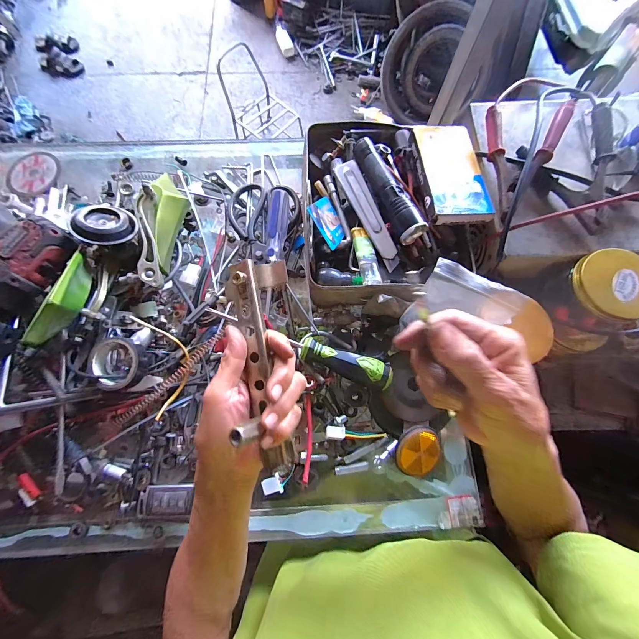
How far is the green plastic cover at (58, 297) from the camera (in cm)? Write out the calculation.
Edge pixels: (82, 254), (24, 345)
Real span ~ 10.9 cm
Span in pixels = sqrt((82 - 24)**2 + (345 - 254)**2) = 108 px
Focal length ~ 290 px
Depth = focal length * real span / span in pixels = 290 * 10.9 / 108 = 29.3 cm
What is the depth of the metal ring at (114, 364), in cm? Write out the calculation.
Edge pixels: (113, 337), (113, 391)
Real span ~ 5.8 cm
Span in pixels = 391 - 337 = 54 px
Depth = focal length * real span / span in pixels = 290 * 5.8 / 54 = 31.1 cm
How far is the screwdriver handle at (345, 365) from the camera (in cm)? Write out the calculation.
Edge pixels: (300, 347), (392, 380)
Real span ~ 11.4 cm
Span in pixels = sqrt((392 - 300)**2 + (380 - 347)**2) = 98 px
Depth = focal length * real span / span in pixels = 290 * 11.4 / 98 = 33.7 cm
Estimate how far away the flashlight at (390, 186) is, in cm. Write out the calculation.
Edge pixels: (356, 142), (416, 239)
Real span ~ 14.0 cm
Span in pixels = sqrt((416 - 356)**2 + (239 - 142)**2) = 114 px
Depth = focal length * real span / span in pixels = 290 * 14.0 / 114 = 35.6 cm
